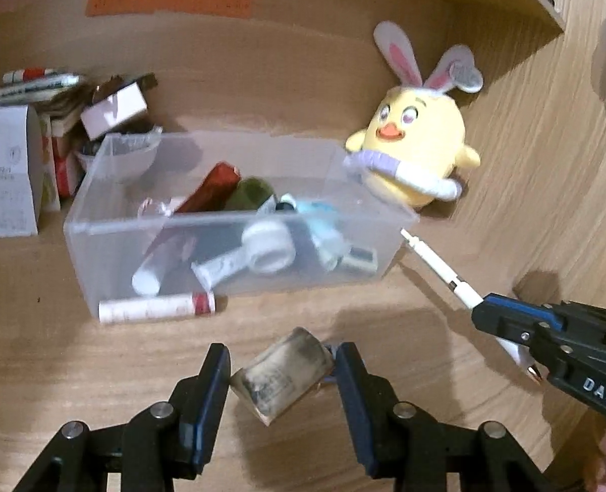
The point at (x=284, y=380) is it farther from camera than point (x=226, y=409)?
No.
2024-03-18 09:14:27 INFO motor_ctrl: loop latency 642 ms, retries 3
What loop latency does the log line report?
642 ms
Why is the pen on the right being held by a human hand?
It isn't a human hand; the white pen is by a black robotic gripper.
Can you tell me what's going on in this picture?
Black robot grippers are working on a wooden surface, with a small worn block between two fingers, a white pen on the right, and a clear bin of odds and ends and a plush chick behind.
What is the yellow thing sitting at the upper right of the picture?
It's a plush chick toy wearing bunny ears.
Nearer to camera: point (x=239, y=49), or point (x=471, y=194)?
Point (x=239, y=49).
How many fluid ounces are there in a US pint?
16 fluid ounces
